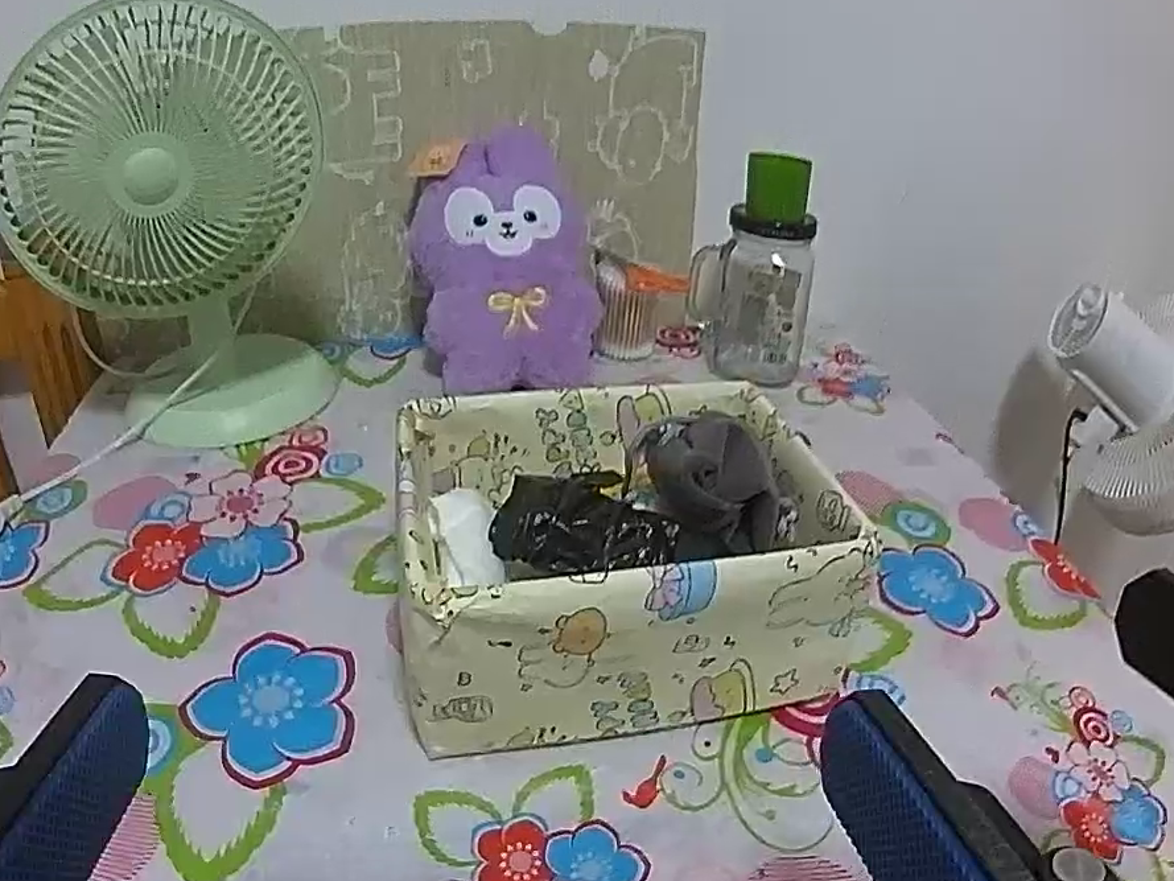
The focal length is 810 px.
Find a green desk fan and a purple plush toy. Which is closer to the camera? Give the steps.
Green desk fan: at (157, 138), depth ≈ 42.0 cm
Purple plush toy: at (495, 233), depth ≈ 60.5 cm
Compare the depths: 42.0 < 60.5
Closer: green desk fan
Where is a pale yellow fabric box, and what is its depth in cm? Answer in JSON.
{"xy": [671, 645], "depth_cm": 30.9}
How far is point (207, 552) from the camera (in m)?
0.466
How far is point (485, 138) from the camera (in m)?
0.659
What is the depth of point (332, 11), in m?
0.592
